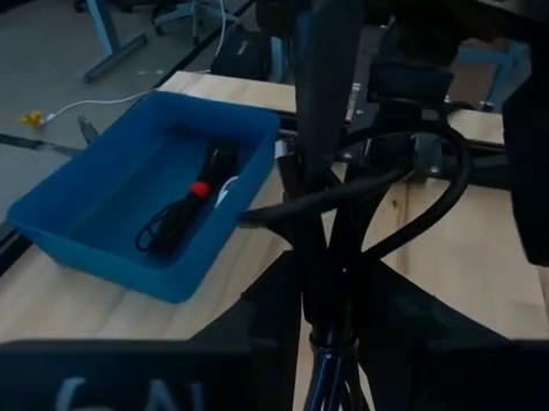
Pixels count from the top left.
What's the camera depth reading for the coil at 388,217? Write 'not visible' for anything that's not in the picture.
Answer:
17.2in
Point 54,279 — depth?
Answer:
15.2in
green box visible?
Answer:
no
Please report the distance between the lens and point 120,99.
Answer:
93.8in
